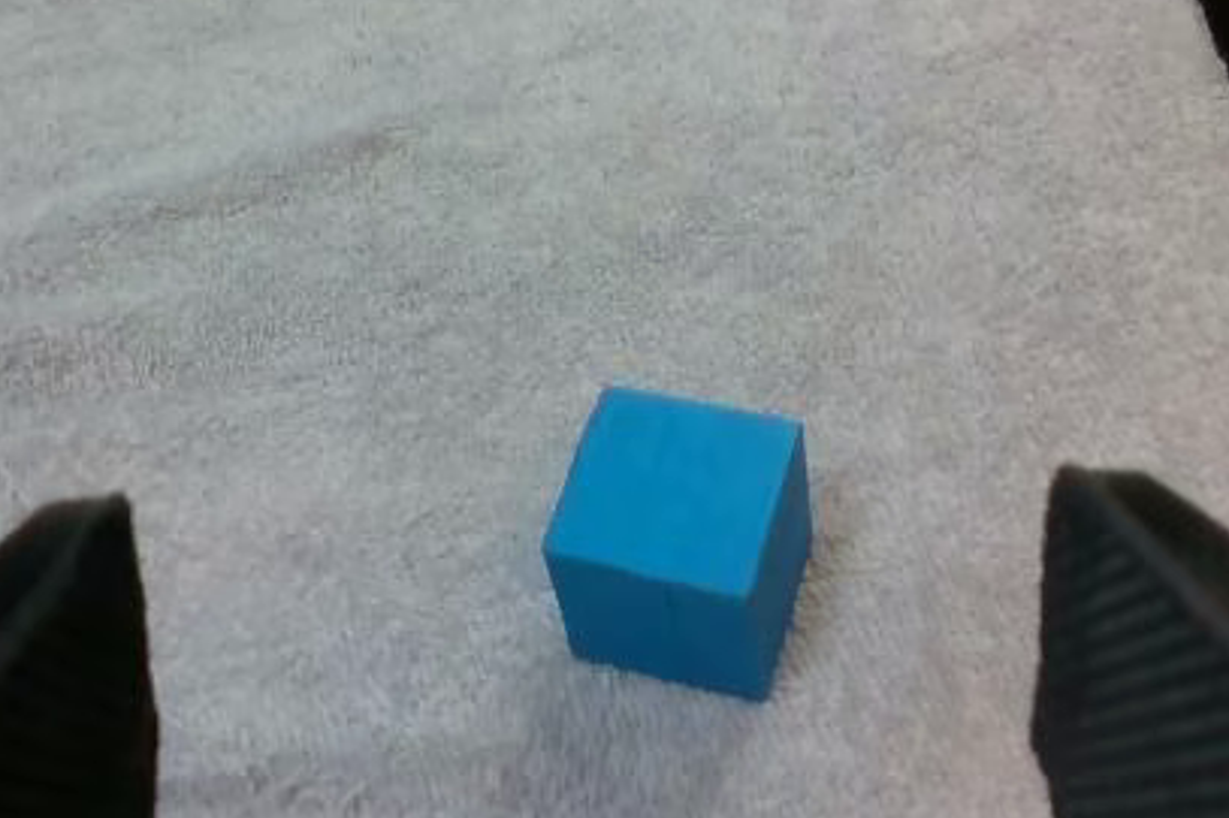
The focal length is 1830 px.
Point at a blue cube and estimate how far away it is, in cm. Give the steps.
Location: (680, 529)
Edge pixels: (645, 671), (712, 404)
Span in the image = sqrt((712 - 645)**2 + (671 - 404)**2) = 275 px
Actual span ~ 5.4 cm
Distance = focal length * actual span / span in the image = 1830 * 5.4 / 275 = 35.9 cm
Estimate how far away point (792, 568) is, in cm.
35.7
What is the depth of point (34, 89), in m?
0.52
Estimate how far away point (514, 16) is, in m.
0.50
